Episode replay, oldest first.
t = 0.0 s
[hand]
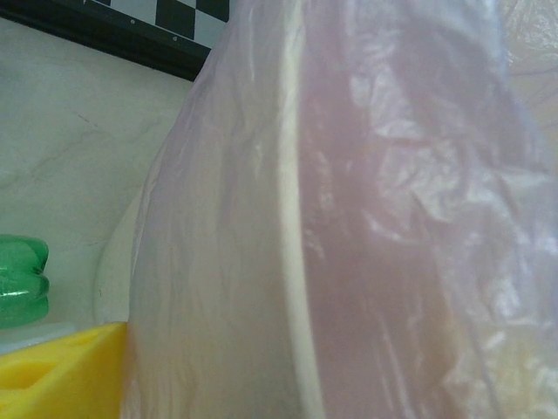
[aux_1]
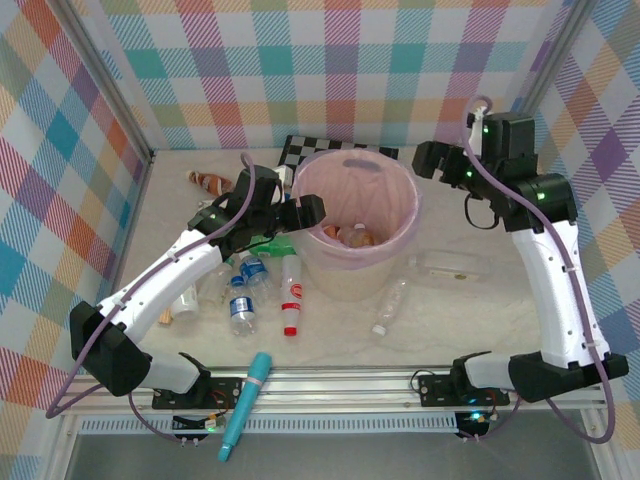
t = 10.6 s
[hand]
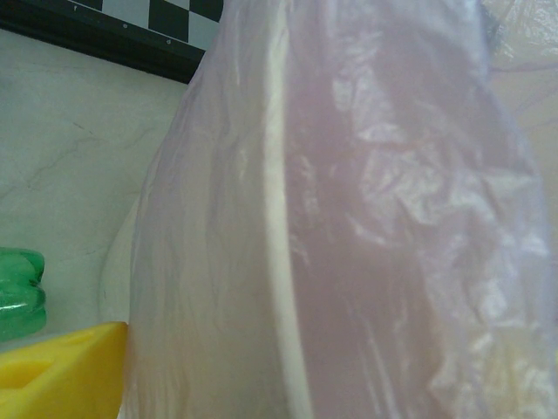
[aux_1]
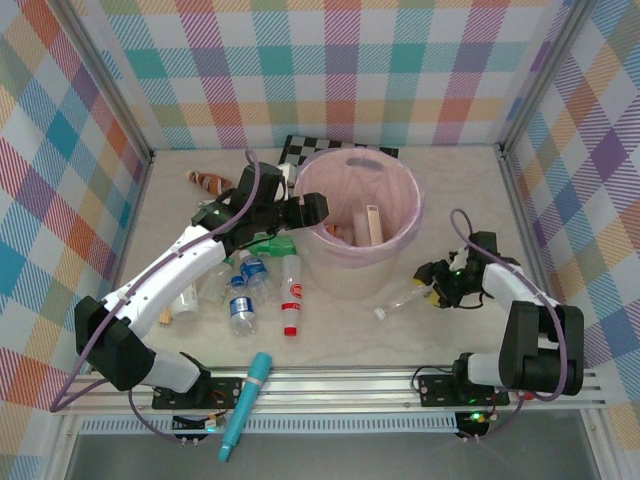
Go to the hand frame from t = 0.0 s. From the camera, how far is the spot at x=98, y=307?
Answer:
28.2 centimeters
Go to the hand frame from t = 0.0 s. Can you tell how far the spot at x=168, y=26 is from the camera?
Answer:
33.5 centimeters
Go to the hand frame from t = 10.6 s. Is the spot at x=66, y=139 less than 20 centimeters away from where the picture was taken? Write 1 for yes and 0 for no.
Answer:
0
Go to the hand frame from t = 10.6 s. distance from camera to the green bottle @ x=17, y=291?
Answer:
21.7 centimeters
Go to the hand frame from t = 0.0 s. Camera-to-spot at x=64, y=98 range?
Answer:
30.3 centimeters
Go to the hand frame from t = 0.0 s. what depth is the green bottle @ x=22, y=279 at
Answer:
21.9 centimeters
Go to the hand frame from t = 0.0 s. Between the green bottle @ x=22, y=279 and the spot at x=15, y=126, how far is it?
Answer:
13.7 centimeters
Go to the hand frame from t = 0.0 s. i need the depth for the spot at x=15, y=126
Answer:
27.7 centimeters
